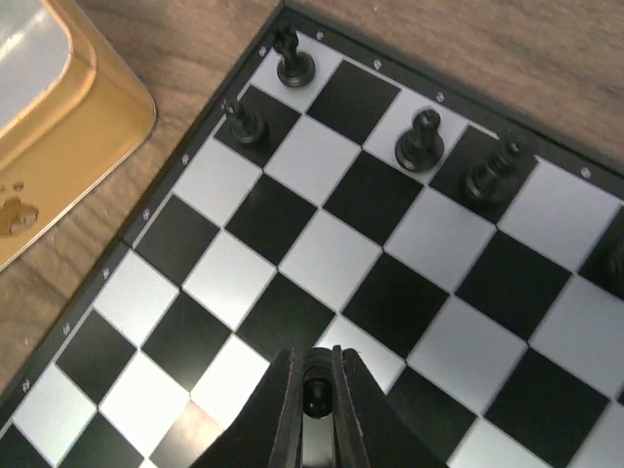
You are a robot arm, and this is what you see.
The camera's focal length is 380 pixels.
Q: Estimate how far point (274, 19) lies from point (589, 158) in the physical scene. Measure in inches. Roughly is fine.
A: 6 inches
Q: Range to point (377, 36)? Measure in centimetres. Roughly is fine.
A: 19 centimetres
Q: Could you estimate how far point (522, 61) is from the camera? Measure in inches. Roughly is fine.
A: 7 inches
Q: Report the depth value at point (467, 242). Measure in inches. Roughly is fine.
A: 6 inches
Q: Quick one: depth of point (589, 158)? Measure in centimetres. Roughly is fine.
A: 14 centimetres
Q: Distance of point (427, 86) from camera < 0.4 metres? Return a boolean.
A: true
